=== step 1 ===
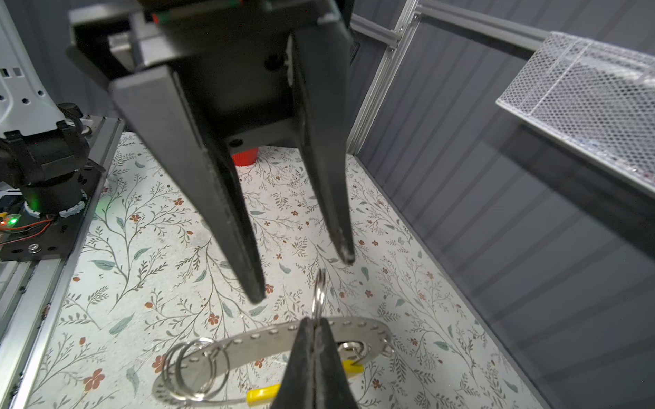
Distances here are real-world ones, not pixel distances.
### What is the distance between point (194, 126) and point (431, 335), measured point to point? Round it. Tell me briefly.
53 centimeters or so.

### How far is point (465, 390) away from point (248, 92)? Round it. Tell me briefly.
I'd say 53 centimeters.

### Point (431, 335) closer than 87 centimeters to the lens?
Yes

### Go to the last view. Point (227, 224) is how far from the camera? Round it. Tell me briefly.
I'd estimate 8 centimeters.

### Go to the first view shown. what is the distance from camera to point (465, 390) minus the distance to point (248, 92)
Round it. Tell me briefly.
Depth difference is 32 centimeters.

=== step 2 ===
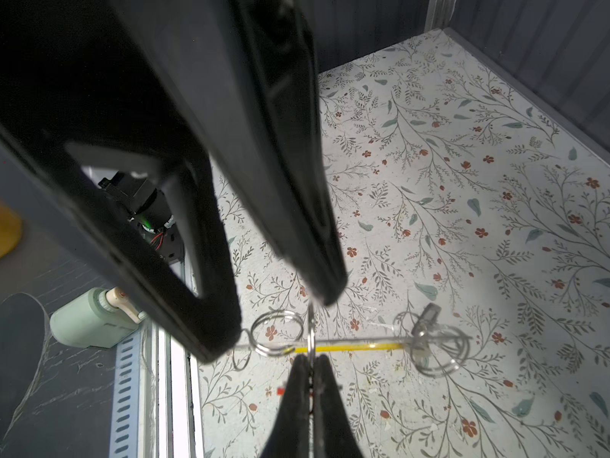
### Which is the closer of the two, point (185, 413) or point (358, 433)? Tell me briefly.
Looks like point (358, 433).

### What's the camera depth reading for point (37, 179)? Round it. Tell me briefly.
Roughly 5 centimeters from the viewpoint.

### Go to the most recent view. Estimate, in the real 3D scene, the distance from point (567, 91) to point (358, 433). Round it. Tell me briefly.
It's about 65 centimeters.

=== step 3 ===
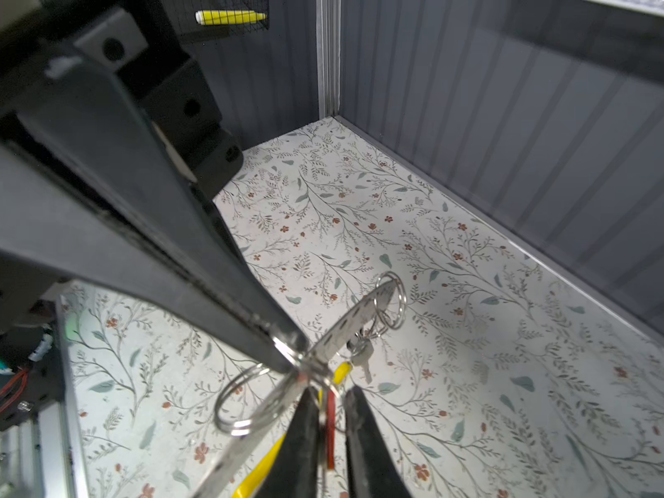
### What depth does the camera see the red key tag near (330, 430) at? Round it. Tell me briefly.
It's about 9 centimeters away.

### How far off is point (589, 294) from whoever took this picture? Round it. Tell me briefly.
Roughly 47 centimeters.

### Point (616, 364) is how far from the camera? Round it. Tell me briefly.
40 centimeters from the camera.

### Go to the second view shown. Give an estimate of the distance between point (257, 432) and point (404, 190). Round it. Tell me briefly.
About 40 centimeters, straight-line.

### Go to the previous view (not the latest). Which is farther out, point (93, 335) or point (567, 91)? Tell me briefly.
Point (567, 91) is further away.

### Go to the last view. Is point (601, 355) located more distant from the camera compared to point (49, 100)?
Yes

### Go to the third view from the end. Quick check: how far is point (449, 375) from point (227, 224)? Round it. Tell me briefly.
~50 centimeters

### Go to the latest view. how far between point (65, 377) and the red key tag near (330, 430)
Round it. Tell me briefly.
Roughly 50 centimeters.

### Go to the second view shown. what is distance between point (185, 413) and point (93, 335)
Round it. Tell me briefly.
Approximately 17 centimeters.

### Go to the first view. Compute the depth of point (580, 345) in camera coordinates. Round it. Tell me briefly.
Depth: 44 centimeters.

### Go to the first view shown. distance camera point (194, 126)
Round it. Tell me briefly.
It's 7 centimeters away.

